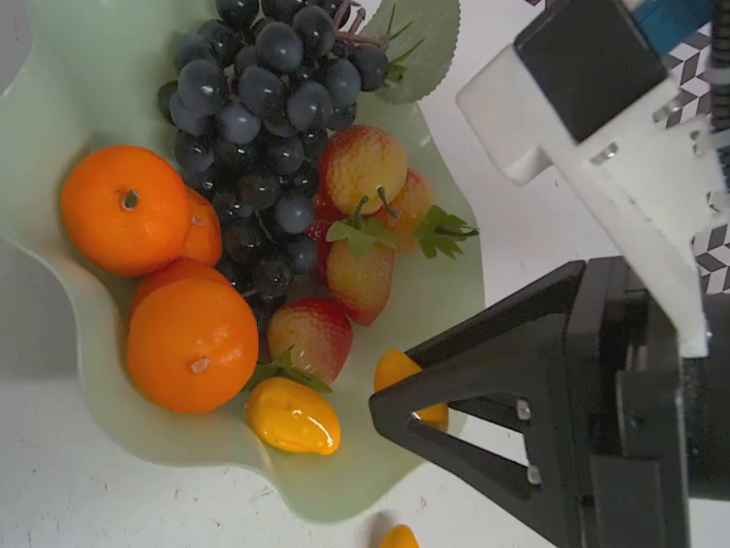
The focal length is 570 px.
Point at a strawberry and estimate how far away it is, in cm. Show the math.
Pixel: (311, 331)
Endpoints: (274, 316), (349, 350)
Apparent size = sqrt((349 - 274)**2 + (350 - 316)**2) = 82 px
Actual size ~ 3.8 cm
Depth = focal length * actual size / apparent size = 570 * 3.8 / 82 = 26.4 cm
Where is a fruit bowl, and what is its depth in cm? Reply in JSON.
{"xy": [107, 13], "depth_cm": 21.4}
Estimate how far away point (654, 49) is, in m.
0.138
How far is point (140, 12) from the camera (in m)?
0.225
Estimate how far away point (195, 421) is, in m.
0.194
